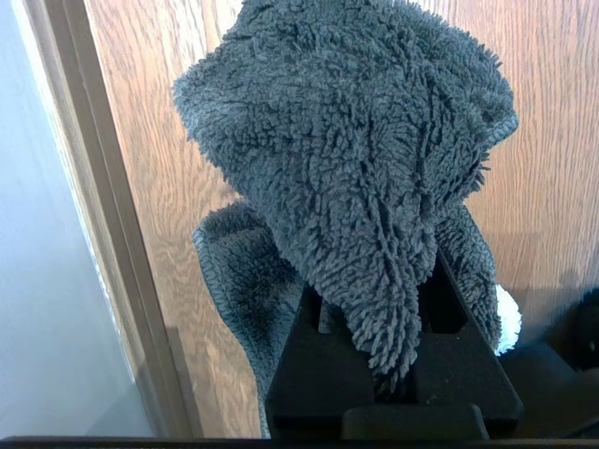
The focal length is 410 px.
Q1. Estimate the distance that separates pixel (x=106, y=138) and pixel (x=141, y=48).
(1) 0.103 meters
(2) 0.062 meters
(3) 0.172 meters
A1. (1)

Q2. Measure the straight-line distance from pixel (x=584, y=224) to pixel (x=533, y=331).
(1) 0.354 meters
(2) 0.244 meters
(3) 0.168 meters
A2. (3)

Q3. distance camera pixel (x=106, y=138)
(1) 0.466 meters
(2) 0.099 meters
(3) 0.165 meters
(4) 0.278 meters
A3. (1)

Q4. Let me check the distance from pixel (x=541, y=332) to pixel (x=560, y=183).
(1) 0.220 meters
(2) 0.339 meters
A4. (1)

Q5. What's the distance from my viewpoint to pixel (x=560, y=183)?
(1) 0.991 meters
(2) 4.682 meters
(3) 2.153 meters
(4) 0.456 meters
A5. (4)

Q6. Which one is closer to the lens, pixel (x=533, y=331) or pixel (x=141, y=48), in this image?
(1) pixel (x=141, y=48)
(2) pixel (x=533, y=331)
A6. (1)

Q7. depth from camera for pixel (x=541, y=332)
(1) 0.198 meters
(2) 0.541 meters
(3) 0.327 meters
A7. (2)

Q8. In this picture, how far from the camera is pixel (x=110, y=31)?
(1) 0.236 meters
(2) 0.440 meters
(3) 0.817 meters
A8. (2)

